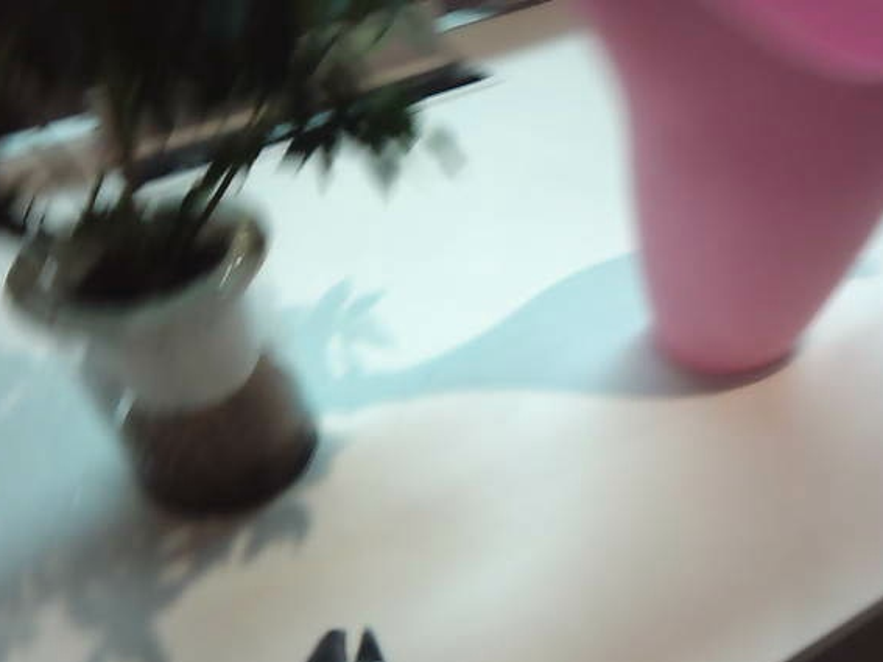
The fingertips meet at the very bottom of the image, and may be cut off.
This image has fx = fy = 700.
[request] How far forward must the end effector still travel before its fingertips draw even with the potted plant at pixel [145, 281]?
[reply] 21.8 centimeters from the fingertips.
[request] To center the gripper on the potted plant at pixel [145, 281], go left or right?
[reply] Left, I think.
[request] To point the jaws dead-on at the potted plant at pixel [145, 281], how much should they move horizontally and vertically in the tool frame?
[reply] Shift 11.0 centimeters to the left and 3.2 centimeters down.
